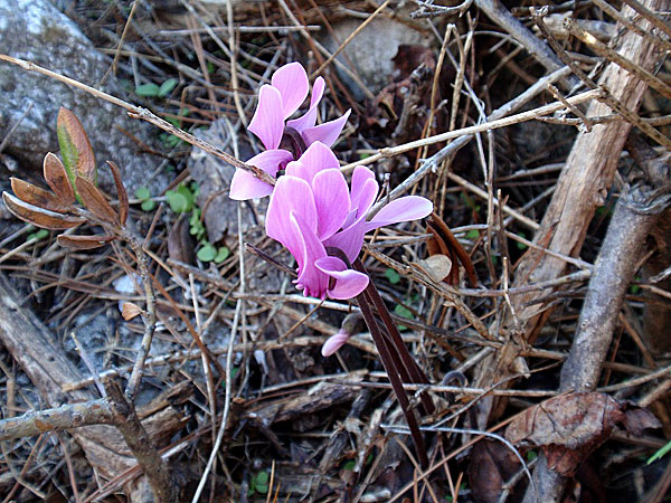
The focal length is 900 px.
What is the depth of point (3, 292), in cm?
35.7
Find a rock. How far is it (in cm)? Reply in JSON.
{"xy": [371, 50], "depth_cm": 41.2}
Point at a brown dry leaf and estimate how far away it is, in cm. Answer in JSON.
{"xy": [575, 426], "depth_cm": 28.4}
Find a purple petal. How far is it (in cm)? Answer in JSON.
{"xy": [309, 259], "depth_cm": 21.6}
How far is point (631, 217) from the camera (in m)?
0.30
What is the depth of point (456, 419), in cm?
31.5
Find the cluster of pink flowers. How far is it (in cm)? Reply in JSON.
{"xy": [313, 188], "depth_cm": 21.6}
